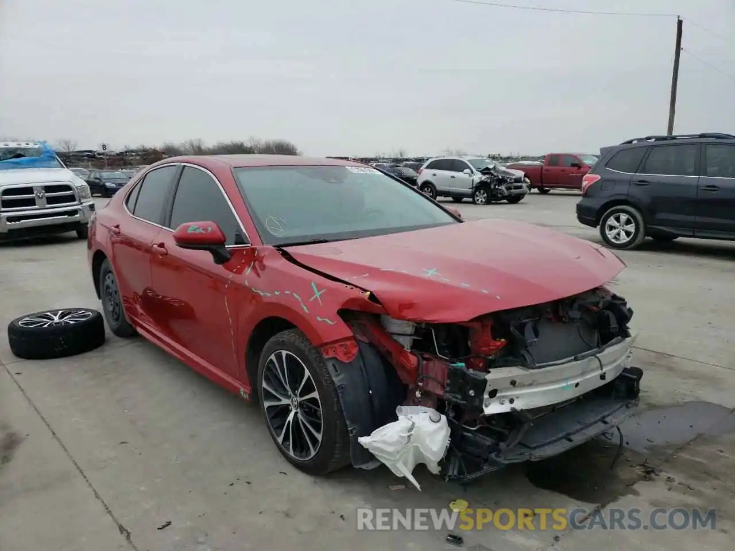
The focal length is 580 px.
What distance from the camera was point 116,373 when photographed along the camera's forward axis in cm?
452

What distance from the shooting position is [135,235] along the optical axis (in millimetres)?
4578

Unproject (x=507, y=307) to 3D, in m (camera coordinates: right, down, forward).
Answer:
(0.61, 0.14, 2.52)

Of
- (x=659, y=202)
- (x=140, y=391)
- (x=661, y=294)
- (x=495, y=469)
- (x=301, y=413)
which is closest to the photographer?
(x=495, y=469)

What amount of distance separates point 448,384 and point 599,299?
3.69 feet

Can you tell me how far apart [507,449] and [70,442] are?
255cm

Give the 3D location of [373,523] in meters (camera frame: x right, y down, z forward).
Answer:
(0.03, 1.15, 2.67)

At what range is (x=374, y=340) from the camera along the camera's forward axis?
277 cm

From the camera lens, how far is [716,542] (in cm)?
250

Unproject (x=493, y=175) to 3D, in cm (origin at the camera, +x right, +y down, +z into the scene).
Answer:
(451, -358, 2066)

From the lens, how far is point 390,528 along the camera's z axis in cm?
263

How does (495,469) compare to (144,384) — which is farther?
(144,384)

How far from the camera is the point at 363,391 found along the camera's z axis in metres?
2.69

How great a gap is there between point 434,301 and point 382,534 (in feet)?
3.52

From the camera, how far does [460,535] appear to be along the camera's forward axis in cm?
257

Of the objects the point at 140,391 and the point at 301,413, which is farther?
the point at 140,391

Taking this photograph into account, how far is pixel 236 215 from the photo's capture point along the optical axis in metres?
3.48

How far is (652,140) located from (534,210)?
857 cm

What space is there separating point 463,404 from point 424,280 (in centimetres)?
58

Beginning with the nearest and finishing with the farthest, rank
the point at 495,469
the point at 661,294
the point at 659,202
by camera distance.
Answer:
the point at 495,469
the point at 661,294
the point at 659,202

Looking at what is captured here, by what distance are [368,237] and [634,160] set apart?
771 centimetres

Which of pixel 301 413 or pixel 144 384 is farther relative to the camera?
pixel 144 384

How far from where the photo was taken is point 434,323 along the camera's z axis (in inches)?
104
